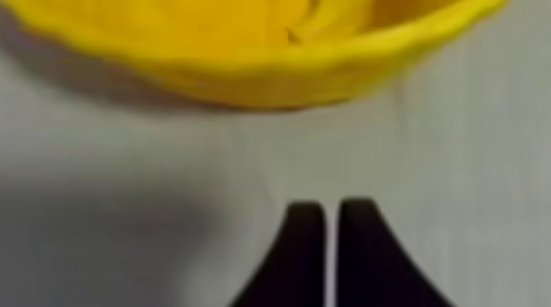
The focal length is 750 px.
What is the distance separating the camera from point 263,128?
0.333 meters

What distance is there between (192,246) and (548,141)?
16.6cm

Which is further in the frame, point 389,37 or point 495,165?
point 495,165

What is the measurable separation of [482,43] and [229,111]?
4.73 inches

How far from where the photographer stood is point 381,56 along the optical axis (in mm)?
221

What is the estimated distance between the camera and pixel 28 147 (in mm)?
337

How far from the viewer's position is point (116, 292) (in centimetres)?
32.2

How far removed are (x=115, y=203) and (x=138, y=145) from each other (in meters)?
0.028

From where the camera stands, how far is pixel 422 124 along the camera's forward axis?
0.329 meters

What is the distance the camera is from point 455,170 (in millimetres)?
325

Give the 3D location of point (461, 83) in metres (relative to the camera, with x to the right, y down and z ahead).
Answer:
(0.084, -0.031, 0.331)

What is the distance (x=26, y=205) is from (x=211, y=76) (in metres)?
0.147

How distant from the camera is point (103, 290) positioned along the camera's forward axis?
0.323 metres

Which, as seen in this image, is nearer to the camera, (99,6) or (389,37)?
(389,37)

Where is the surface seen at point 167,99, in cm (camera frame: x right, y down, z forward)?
(-4.9, -2.4, 33.8)

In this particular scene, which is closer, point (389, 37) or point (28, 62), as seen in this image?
point (389, 37)

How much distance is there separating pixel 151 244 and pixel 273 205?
0.056m

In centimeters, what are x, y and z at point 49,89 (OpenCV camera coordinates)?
(-10.7, -2.9, 34.2)

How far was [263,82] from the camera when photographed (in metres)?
0.242

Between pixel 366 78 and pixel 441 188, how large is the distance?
0.081 metres

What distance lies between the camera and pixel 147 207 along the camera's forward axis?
329 millimetres
